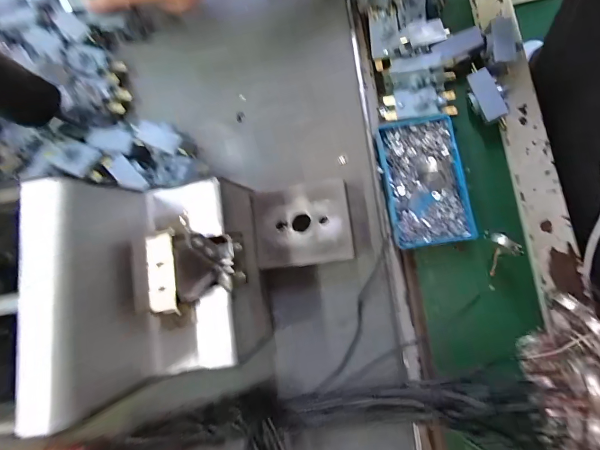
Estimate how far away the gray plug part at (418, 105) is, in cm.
31.6
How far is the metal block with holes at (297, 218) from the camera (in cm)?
29.5
